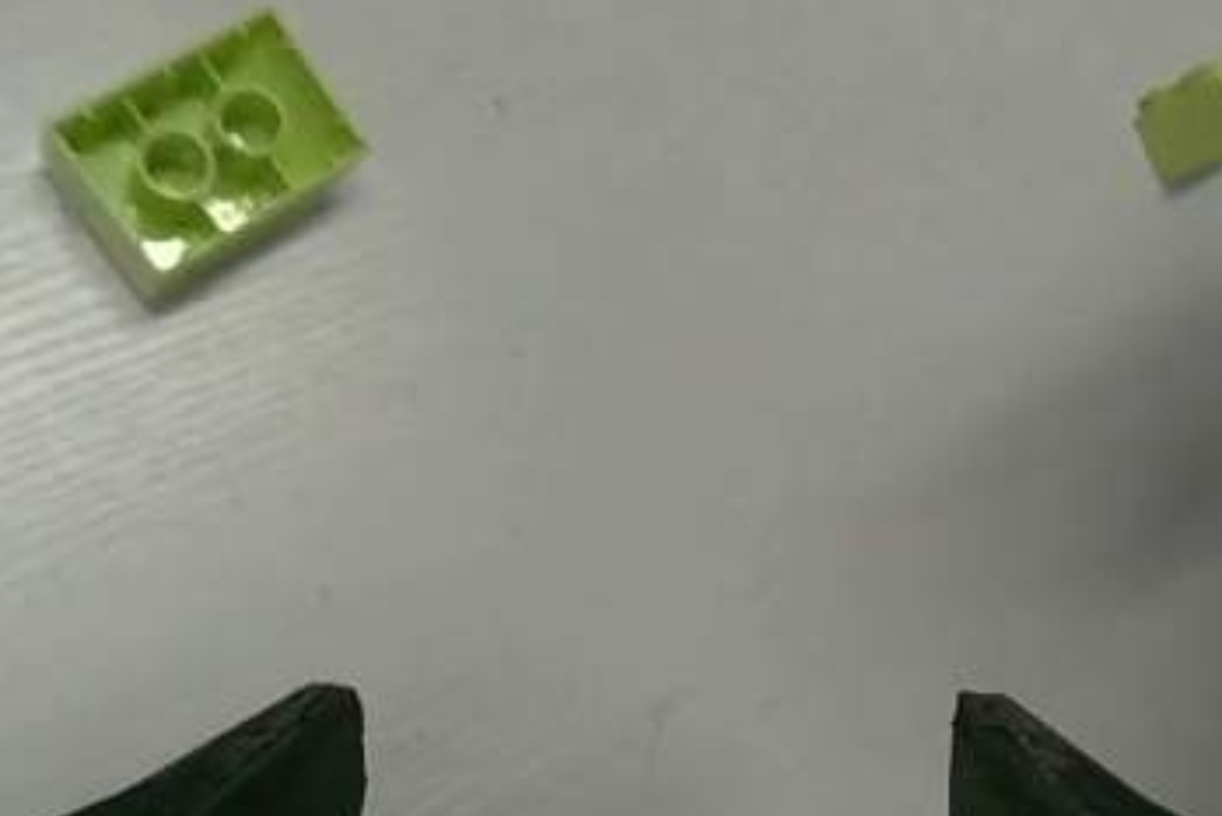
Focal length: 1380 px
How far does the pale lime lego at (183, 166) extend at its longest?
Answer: around 2 inches
